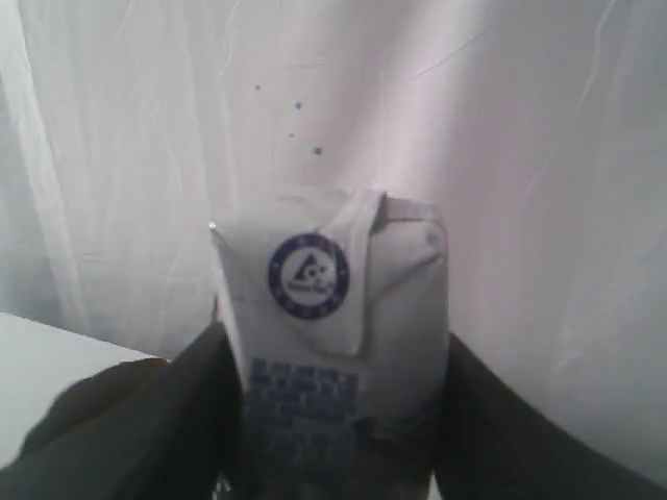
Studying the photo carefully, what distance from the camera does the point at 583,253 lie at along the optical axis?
1.935 ft

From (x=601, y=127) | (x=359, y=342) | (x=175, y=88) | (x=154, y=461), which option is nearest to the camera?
(x=154, y=461)

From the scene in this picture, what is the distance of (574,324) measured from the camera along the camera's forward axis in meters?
0.627

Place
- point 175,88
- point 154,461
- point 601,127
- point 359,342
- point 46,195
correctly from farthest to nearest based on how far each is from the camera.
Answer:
point 46,195
point 175,88
point 601,127
point 359,342
point 154,461

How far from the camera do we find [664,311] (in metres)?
0.589

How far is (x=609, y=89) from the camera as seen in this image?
51.7cm

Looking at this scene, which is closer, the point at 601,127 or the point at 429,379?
the point at 429,379

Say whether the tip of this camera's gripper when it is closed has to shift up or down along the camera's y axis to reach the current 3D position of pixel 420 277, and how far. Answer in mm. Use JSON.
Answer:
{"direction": "up", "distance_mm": 24}

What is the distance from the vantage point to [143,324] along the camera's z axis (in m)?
0.888

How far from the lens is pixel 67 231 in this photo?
85.4cm

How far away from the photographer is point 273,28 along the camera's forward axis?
60.4cm

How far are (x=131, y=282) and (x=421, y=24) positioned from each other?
0.609 metres

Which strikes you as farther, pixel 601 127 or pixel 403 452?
pixel 601 127

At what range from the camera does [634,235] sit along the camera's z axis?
566 mm

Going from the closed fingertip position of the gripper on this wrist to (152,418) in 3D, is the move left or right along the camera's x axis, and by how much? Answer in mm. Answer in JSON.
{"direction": "left", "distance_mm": 26}

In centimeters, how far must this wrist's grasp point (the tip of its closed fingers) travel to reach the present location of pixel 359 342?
3.7

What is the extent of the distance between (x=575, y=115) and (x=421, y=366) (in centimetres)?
52.2

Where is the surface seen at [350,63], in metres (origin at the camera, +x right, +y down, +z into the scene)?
(0.022, -0.190, 0.590)

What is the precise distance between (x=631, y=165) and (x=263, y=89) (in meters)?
0.422

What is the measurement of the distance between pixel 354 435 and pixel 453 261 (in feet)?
1.872

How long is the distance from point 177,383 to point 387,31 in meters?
0.542

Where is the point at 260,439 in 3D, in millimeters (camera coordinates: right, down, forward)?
(-13, 39, 95)

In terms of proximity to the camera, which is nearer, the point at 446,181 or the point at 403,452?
the point at 403,452

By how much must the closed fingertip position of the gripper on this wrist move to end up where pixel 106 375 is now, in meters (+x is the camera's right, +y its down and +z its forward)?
(-0.160, 0.073, 0.250)

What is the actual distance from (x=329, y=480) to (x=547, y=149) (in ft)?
1.756

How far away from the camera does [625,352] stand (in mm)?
621

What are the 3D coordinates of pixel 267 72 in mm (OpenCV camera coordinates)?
(-79, -191, 628)
